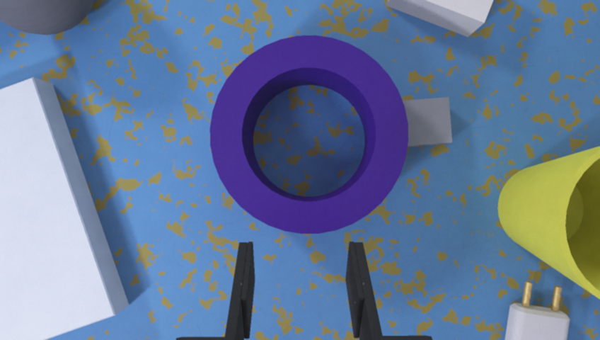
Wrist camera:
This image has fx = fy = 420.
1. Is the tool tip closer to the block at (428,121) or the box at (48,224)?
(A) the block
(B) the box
(A) the block
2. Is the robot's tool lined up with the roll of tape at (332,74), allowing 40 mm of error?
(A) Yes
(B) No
(A) Yes
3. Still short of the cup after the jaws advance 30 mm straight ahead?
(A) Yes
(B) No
(A) Yes
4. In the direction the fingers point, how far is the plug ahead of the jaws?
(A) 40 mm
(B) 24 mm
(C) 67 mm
(C) 67 mm
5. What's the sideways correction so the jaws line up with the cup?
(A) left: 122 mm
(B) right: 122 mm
(B) right: 122 mm
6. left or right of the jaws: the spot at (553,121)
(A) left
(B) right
(B) right
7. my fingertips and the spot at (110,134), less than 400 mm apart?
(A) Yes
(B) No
(A) Yes
